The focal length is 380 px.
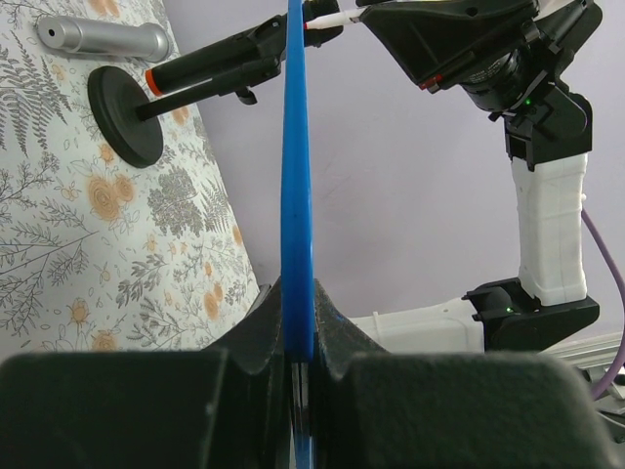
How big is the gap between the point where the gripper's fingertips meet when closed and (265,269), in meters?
0.673

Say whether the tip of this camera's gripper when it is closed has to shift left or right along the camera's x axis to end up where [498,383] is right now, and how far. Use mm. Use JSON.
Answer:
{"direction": "right", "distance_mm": 18}

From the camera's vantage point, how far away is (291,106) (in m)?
0.103

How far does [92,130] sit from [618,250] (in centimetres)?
94.6

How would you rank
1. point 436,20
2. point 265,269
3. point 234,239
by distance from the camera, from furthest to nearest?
point 265,269 > point 234,239 > point 436,20

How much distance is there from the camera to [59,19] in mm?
336

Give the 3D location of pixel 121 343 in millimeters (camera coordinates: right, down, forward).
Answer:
(-161, 93, 335)

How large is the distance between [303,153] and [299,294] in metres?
0.036

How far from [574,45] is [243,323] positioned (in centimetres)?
42.8

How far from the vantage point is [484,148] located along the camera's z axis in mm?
729

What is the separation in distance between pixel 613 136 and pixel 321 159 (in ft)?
1.802

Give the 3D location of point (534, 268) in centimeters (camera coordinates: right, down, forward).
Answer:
(27.0, 3.5, 44.6)

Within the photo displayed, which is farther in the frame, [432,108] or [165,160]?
[432,108]

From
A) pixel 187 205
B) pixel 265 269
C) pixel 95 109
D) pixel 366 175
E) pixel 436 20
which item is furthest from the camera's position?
pixel 265 269

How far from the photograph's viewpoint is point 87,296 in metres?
0.311

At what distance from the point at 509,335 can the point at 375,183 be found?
39.1cm

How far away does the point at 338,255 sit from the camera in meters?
0.804

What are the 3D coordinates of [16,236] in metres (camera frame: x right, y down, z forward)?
(-0.199, -0.001, 0.261)

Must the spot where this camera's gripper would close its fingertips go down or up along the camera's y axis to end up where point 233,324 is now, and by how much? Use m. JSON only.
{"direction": "down", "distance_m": 0.116}

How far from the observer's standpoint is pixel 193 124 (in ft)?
2.160

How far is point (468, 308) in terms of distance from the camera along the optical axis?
49.7 centimetres

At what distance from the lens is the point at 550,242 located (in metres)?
0.424

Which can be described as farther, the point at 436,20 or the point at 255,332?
the point at 436,20

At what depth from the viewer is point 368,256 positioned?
802 millimetres

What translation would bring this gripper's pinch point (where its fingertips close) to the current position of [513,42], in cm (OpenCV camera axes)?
(16.2, -16.9, 14.3)

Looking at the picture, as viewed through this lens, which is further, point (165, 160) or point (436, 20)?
point (165, 160)

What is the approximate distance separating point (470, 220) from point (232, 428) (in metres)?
0.813
